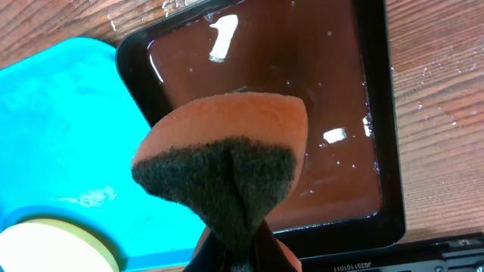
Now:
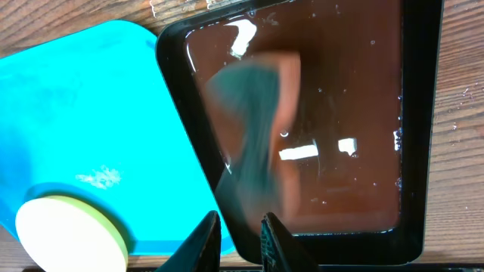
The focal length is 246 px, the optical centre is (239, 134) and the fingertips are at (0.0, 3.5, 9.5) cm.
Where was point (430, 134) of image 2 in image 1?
[394, 116]
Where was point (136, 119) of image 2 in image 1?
[110, 135]
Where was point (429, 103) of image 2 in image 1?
[388, 86]
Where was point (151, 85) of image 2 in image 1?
[120, 99]
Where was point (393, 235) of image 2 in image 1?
[378, 218]
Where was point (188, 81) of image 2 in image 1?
[157, 91]
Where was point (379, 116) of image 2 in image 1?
[348, 104]
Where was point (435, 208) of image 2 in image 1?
[414, 187]
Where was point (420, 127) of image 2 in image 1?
[385, 110]
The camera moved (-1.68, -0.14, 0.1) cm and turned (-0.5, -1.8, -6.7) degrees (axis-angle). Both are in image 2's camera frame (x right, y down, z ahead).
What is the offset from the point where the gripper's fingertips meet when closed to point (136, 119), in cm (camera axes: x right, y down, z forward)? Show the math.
In image 1: (110, 135)
Lens distortion: small
With the camera's turn undone = (110, 135) rotated by (0.5, 1.8, 6.7) degrees = (121, 118)
Shift in x = 121 - 136 = -15 px
Pixels from centre = 121 - 239 = -118 px
Depth = (focal length · move right - pixels from centre · move ahead) / shift = (246 · (-1.68) - (-118) · 0.1) / (-15) = (-413.28 - (-11.8)) / (-15) = -401.48 / (-15) = 26.8 cm
Right of the camera = (x - centre x) · depth / focal length = (136 - 239) · 26.8 / 246 = -11.2 cm
Down from the camera = (y - centre y) · depth / focal length = (119 - 134) · 26.8 / 246 = -1.6 cm
From the fingertips = (right, down, depth) - fingertips = (-11.2, -1.6, 26.8) - (0.0, 3.5, 9.5) = (-11.2, -5.1, 17.3) cm
Between the fingers? no
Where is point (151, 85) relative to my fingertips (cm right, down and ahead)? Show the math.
In image 1: (120, 99)
Lens distortion: small
With the camera's turn undone = (120, 99) rotated by (0.5, 1.8, 6.7) degrees = (134, 84)
Shift in x = 134 - 151 = -17 px
Pixels from centre = 134 - 239 = -105 px
Depth = (focal length · move right - pixels from centre · move ahead) / shift = (246 · (-1.68) - (-105) · 0.1) / (-17) = (-413.28 - (-10.5)) / (-17) = -402.78 / (-17) = 23.7 cm
Right of the camera = (x - centre x) · depth / focal length = (151 - 239) · 23.7 / 246 = -8.5 cm
Down from the camera = (y - centre y) · depth / focal length = (85 - 134) · 23.7 / 246 = -4.7 cm
From the fingertips = (right, down, depth) - fingertips = (-8.5, -4.7, 23.7) - (0.0, 3.5, 9.5) = (-8.5, -8.2, 14.2) cm
Between the fingers? no
